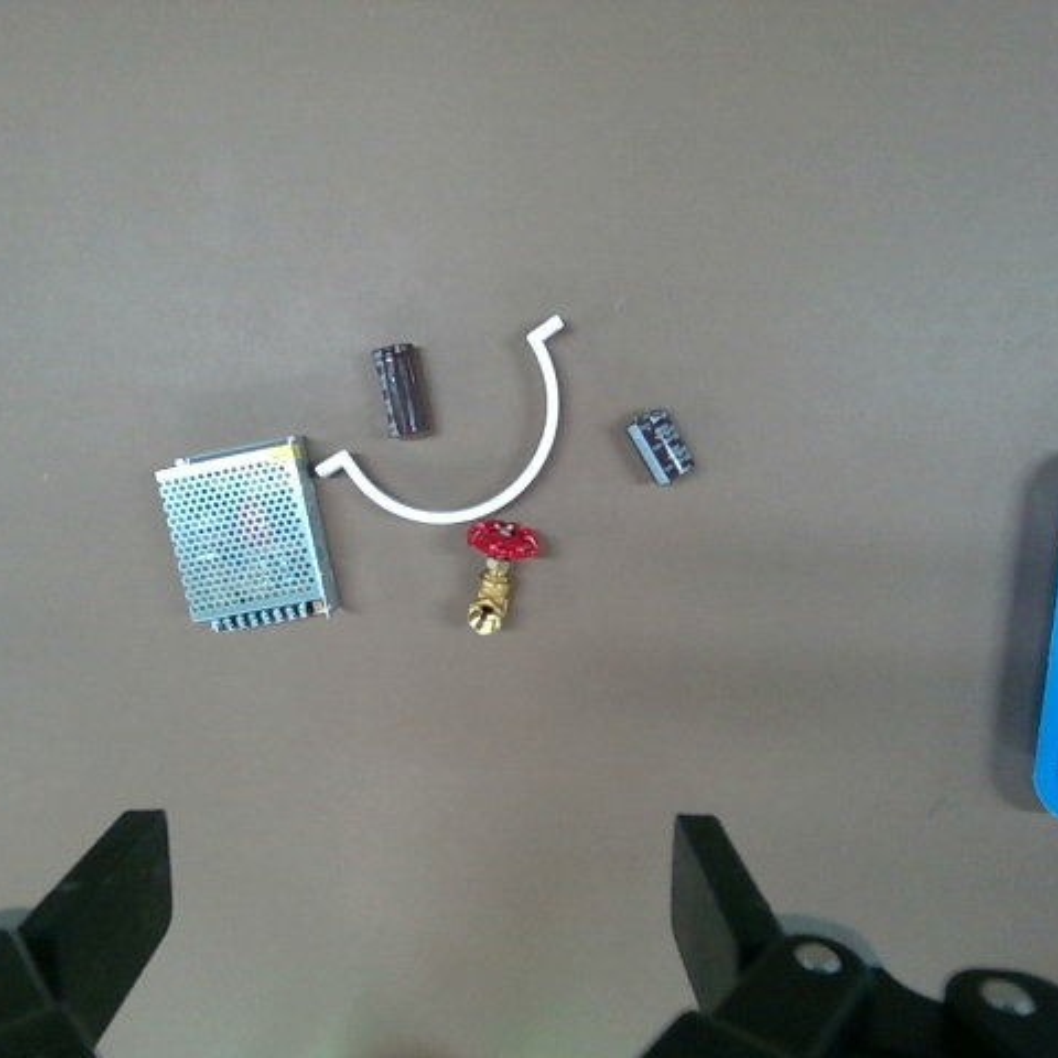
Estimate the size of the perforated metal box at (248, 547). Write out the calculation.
Actual size ≈ 12.3 cm
Endpoints: (227, 451), (265, 623)
Size in pixels = √((265 - 227)² + (623 - 451)²) = 176 px
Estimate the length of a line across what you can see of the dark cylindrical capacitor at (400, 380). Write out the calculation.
Actual size ≈ 6.3 cm
Endpoints: (393, 344), (411, 435)
Size in pixels = √((411 - 393)² + (435 - 344)²) = 93 px
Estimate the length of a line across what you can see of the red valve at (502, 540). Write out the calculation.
Actual size ≈ 5.0 cm
Endpoints: (468, 533), (539, 548)
Size in pixels = √((539 - 468)² + (548 - 533)²) = 73 px
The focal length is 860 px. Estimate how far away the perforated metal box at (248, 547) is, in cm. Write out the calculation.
Depth = focal length × actual size / size in pixels = 860 × 12.3 / 176 = 60.1 cm
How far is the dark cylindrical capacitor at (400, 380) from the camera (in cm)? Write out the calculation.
Depth = focal length × actual size / size in pixels = 860 × 6.3 / 93 = 58.3 cm
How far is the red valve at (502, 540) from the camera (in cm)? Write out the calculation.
Depth = focal length × actual size / size in pixels = 860 × 5.0 / 73 = 58.9 cm
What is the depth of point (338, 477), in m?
0.618
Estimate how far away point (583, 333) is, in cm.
59.5
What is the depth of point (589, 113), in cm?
57.3
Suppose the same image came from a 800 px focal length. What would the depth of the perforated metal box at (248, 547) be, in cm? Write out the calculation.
Depth = focal length × actual size / size in pixels = 800 × 12.3 / 176 = 55.9 cm
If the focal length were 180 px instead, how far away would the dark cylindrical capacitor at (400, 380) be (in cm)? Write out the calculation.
Depth = focal length × actual size / size in pixels = 180 × 6.3 / 93 = 12.2 cm
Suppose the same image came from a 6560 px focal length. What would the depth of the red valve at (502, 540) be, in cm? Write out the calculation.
Depth = focal length × actual size / size in pixels = 6560 × 5.0 / 73 = 449.3 cm
